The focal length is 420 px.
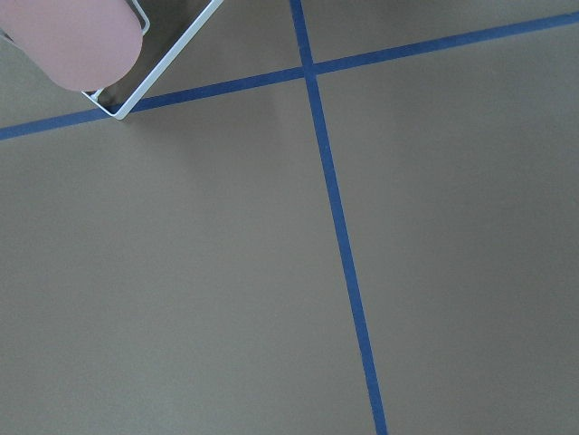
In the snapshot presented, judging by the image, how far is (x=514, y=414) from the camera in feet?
1.222

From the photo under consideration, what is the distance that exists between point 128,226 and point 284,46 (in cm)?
20.9

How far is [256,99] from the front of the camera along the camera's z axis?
1.215 feet

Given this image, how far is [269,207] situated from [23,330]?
0.246 m

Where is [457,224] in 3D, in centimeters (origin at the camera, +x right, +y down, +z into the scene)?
(14.7, 0.4, 37.0)

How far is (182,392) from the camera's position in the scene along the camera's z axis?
14.76 inches

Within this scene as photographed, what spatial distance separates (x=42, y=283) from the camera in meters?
0.375

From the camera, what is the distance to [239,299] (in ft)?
1.225

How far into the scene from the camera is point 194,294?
14.71 inches

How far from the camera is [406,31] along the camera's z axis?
0.368 meters

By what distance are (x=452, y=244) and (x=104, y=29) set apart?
317mm

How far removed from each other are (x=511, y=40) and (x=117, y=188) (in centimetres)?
37.0

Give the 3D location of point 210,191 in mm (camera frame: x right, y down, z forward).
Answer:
(-70, -25, 372)

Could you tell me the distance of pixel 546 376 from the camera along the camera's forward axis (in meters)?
0.372

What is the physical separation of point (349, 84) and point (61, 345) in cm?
34.5

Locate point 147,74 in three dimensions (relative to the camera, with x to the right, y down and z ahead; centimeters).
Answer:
(-12.4, -12.7, 36.9)

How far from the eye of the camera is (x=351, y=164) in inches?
14.59

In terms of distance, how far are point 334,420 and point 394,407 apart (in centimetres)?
5.5
